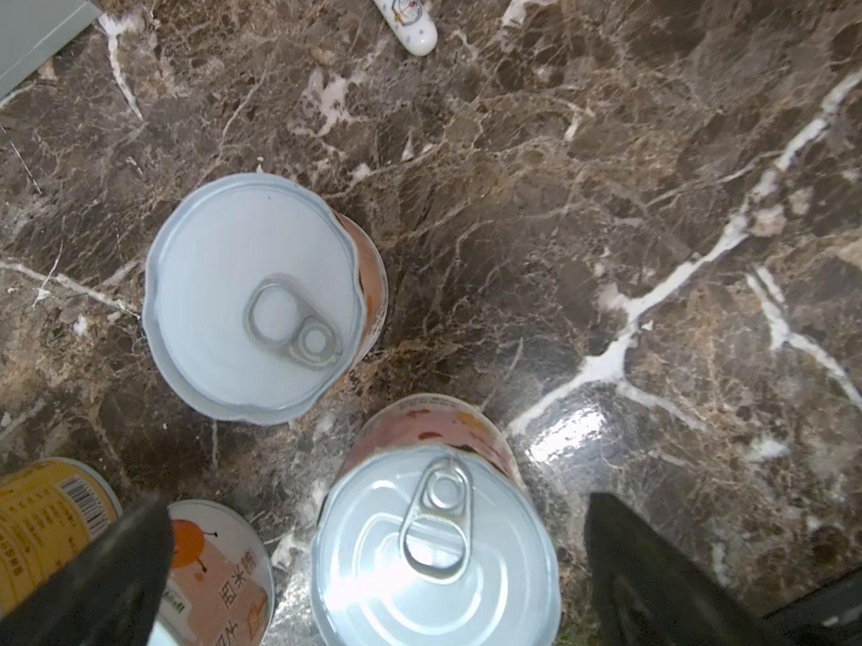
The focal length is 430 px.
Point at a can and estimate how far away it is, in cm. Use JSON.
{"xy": [431, 551], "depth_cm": 12.8}
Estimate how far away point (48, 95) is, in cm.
21.8
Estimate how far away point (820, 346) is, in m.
0.17
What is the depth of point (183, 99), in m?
0.21
